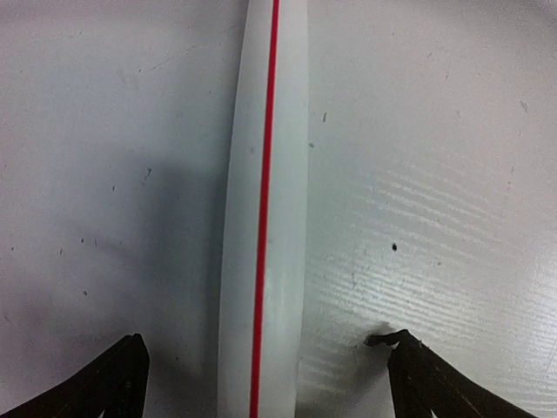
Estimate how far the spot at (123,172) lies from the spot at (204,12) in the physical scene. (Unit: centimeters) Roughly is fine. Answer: ~9 centimeters
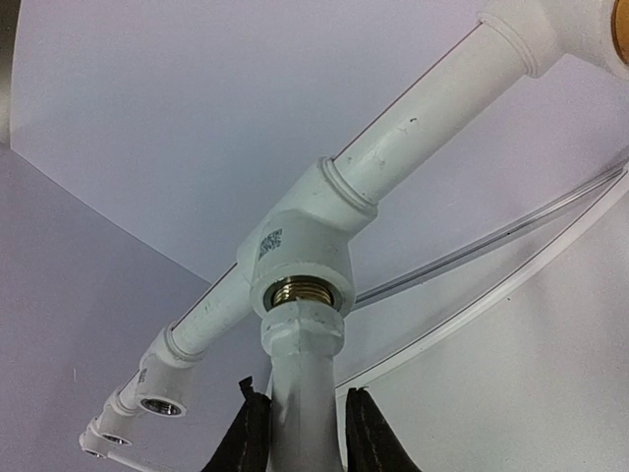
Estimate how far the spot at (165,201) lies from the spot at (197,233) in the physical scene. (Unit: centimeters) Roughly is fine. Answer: ~11 centimeters
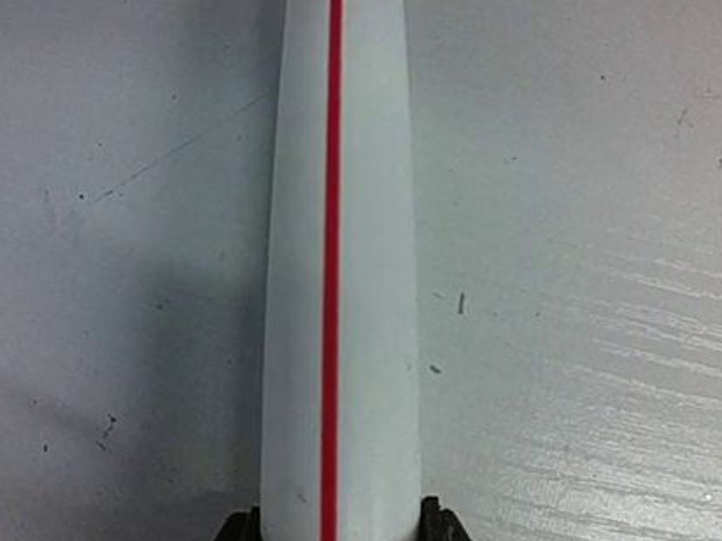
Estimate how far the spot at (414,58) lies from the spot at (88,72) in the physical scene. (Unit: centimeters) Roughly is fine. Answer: ~8 centimeters
